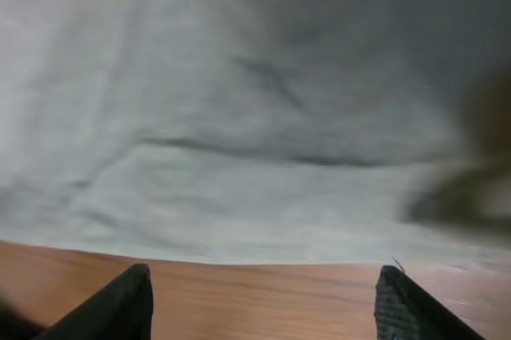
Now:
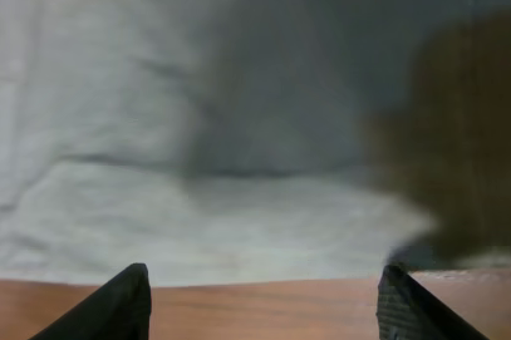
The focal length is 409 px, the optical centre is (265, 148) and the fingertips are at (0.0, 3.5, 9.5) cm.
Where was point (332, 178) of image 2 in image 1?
[412, 169]
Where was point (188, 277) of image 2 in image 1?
[252, 256]
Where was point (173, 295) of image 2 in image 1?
[230, 274]
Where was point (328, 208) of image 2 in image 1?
[404, 197]
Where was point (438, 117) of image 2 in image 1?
out of view
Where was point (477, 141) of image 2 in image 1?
out of view
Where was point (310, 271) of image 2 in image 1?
[376, 254]
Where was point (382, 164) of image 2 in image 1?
[465, 157]
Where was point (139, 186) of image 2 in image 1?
[218, 169]
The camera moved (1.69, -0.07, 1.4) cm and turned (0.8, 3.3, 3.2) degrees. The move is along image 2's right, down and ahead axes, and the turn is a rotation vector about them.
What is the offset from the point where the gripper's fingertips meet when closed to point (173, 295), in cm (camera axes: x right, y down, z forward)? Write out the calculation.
Match in image 1: (230, 274)
Lens distortion: small
With the camera's turn undone = (230, 274) rotated by (-0.8, -3.3, -3.2) degrees = (213, 284)
Shift in x = 213 - 173 = 40 px
Pixels from centre = 213 - 265 = -52 px
Depth = (focal length × move right - pixels from centre × move ahead) / shift = (409 × 1.69 - (-52) × 1.4) / 40 = (691.21 - (-72.8)) / 40 = 764.01 / 40 = 19.1 cm
Right of the camera = (x - centre x) × depth / focal length = (173 - 265) × 19.1 / 409 = -4.3 cm
Down from the camera = (y - centre y) × depth / focal length = (295 - 148) × 19.1 / 409 = 6.9 cm
Offset = (right, down, depth) - fingertips = (-4.3, 6.9, 19.1) - (0.0, 3.5, 9.5) = (-4.3, 3.4, 9.6) cm
Between the fingers? no
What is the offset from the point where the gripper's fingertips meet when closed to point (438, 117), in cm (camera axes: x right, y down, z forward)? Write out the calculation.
Match in image 1: out of view, so can't triangulate
Depth by eye ≈ 9.5 cm
Right of the camera = (x - centre x) × depth / focal length = (438 - 265) × 9.5 / 409 = 4.0 cm
Down from the camera = (y - centre y) × depth / focal length = (117 - 148) × 9.5 / 409 = -0.7 cm
Offset = (right, down, depth) - fingertips = (4.0, -0.7, 9.5) - (0.0, 3.5, 9.5) = (4.0, -4.2, 0.0) cm
Between the fingers? no
